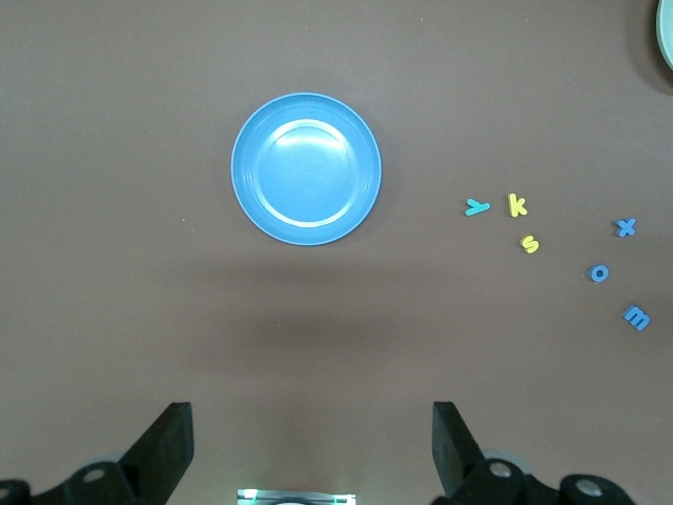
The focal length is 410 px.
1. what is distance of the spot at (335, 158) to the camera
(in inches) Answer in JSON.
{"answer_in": 22}
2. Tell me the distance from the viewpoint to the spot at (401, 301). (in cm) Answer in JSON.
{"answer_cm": 60}
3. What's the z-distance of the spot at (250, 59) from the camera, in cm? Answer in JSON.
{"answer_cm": 53}
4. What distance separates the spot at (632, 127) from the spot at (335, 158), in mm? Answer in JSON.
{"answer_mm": 413}
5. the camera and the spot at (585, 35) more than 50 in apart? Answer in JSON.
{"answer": false}
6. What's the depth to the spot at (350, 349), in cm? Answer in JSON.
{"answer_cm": 62}
